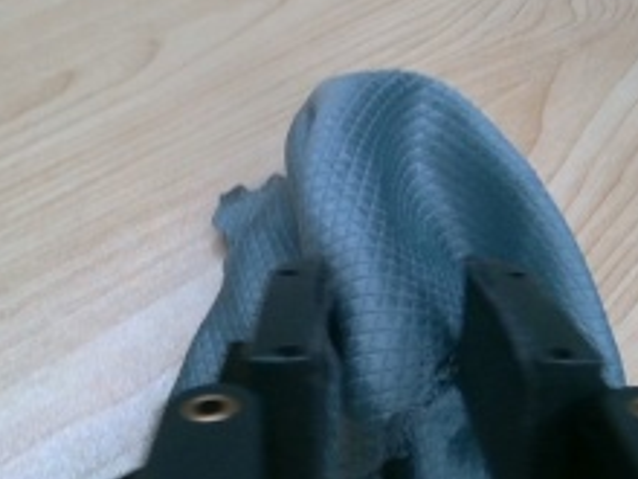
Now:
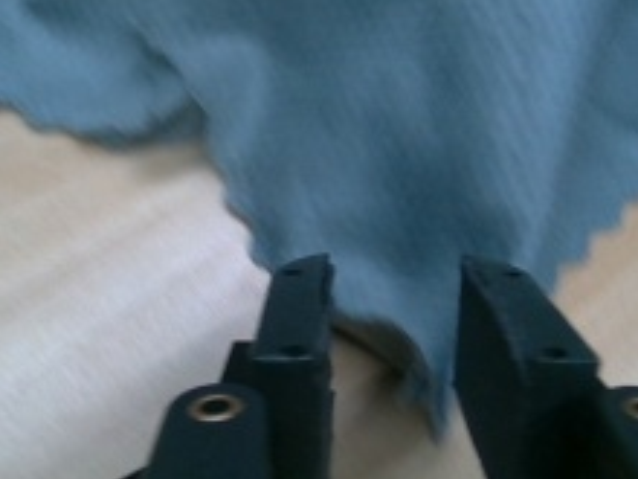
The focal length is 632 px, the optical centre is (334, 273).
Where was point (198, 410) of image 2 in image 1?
on the gripper
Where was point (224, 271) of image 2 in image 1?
out of view
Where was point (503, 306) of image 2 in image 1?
on the gripper
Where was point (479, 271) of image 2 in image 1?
on the gripper
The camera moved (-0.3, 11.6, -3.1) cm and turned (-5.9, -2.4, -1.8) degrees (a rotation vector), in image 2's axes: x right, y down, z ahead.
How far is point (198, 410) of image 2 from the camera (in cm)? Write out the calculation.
In image 1: it moves with the camera, so can't triangulate
Depth: about 6.9 cm
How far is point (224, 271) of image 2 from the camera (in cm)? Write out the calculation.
In image 1: out of view, so can't triangulate
Depth: about 13.7 cm
